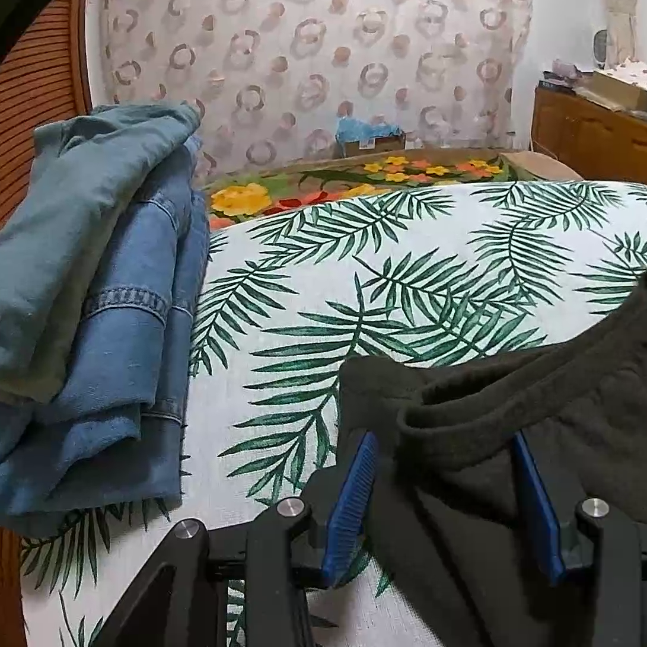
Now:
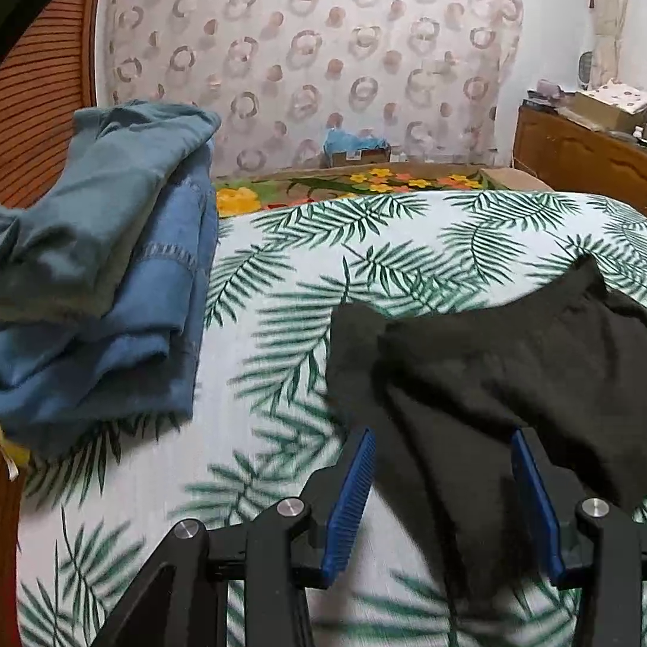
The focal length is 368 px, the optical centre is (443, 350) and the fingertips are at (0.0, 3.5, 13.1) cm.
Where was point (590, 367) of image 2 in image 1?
out of view
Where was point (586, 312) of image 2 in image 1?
out of view
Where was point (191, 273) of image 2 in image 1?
[162, 319]
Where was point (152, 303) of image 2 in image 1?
[110, 374]
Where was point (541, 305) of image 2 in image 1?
[609, 344]
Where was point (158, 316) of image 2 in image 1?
[117, 392]
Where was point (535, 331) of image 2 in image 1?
[604, 381]
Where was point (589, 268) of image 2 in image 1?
out of view
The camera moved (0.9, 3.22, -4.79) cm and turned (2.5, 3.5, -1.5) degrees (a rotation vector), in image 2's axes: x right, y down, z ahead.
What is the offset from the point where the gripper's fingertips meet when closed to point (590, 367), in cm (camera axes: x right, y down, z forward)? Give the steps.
Match in image 1: out of view, so can't triangulate
Estimated depth ≈ 19.0 cm
Right of the camera ≈ 8.1 cm
Down from the camera ≈ 0.9 cm
From the fingertips = (right, down, depth) - fingertips = (8.1, 0.9, 19.0) - (0.0, 3.5, 13.1) = (8.1, -2.6, 5.9) cm
Is that point where the fingertips would close? no
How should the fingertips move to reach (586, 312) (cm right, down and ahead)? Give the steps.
Match in image 1: out of view, so can't triangulate
Estimated depth ≈ 22.0 cm
Right of the camera ≈ 9.1 cm
Down from the camera ≈ -2.4 cm
From the fingertips = (right, down, depth) - fingertips = (9.1, -2.4, 22.0) - (0.0, 3.5, 13.1) = (9.1, -5.9, 8.9) cm
Is that point where the fingertips would close? no
